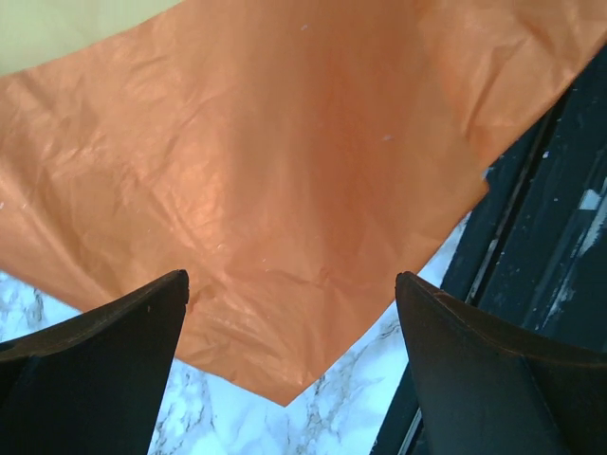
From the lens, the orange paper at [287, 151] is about 0.224 m away.
